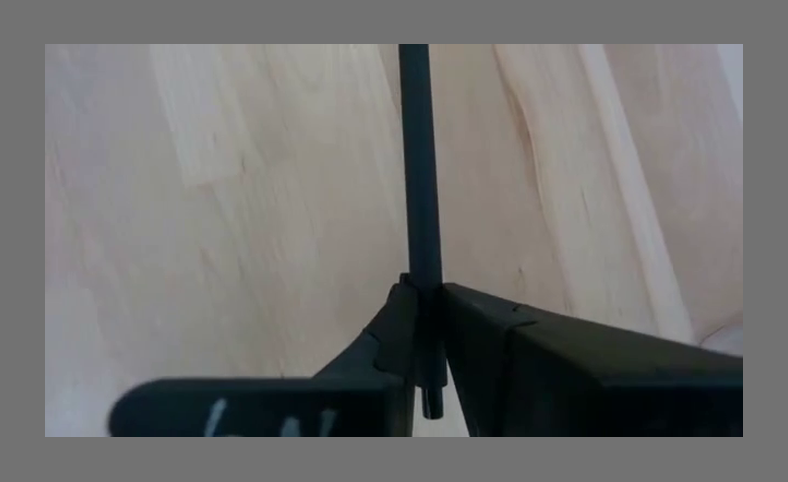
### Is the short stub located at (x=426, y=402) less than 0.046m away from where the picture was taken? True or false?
False.

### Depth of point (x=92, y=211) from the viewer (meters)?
0.150m.

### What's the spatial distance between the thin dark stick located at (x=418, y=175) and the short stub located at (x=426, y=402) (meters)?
0.065m.

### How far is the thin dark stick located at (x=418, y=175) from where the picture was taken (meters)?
0.105m.

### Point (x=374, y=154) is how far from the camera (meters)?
0.153m.

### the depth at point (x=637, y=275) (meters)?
0.153m.

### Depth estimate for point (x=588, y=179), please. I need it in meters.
0.155m.

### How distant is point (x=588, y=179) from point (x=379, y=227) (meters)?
0.093m.

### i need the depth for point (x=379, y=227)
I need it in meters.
0.152m.

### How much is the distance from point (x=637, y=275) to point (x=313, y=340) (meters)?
0.142m.

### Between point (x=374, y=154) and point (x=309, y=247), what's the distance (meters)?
0.048m.

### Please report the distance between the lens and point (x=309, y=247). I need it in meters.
0.151m.

